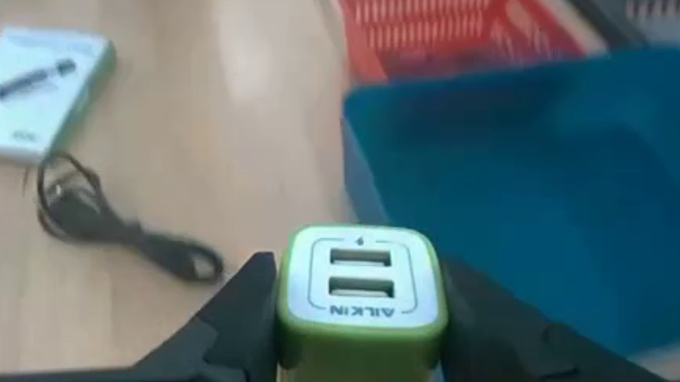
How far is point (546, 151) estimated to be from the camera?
38.2 centimetres

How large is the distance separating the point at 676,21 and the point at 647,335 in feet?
7.50

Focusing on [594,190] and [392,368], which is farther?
[594,190]

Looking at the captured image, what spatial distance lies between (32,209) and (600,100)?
0.40 m

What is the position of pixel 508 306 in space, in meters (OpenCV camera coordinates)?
(0.027, 0.019, 0.084)

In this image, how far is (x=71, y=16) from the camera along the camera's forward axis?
0.42 metres

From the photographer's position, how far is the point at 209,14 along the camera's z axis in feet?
1.45

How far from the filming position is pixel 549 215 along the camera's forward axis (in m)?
0.35

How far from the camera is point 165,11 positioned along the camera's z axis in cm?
43.9

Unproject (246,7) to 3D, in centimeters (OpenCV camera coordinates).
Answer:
(-8.3, -16.4, 45.2)

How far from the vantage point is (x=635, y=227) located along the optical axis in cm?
34.6

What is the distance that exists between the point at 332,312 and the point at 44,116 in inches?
12.85

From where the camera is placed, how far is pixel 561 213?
34.9 centimetres

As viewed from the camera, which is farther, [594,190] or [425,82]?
[594,190]

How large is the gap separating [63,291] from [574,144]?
14.20 inches

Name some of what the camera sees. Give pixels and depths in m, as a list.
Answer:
- small green-and-white USB charger block (362,320): 0.089 m

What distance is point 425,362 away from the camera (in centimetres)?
9.1

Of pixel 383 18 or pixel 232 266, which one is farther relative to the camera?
pixel 383 18
